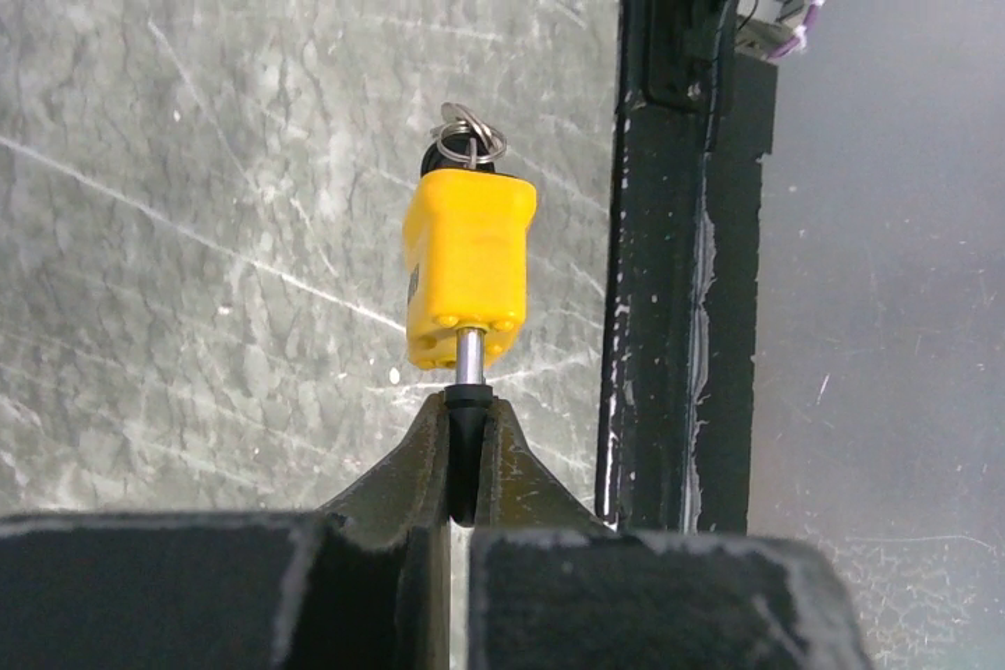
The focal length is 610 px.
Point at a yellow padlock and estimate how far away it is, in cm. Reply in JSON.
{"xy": [471, 210], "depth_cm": 13.3}
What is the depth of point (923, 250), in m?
0.502
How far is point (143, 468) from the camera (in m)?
0.296
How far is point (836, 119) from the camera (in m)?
0.462
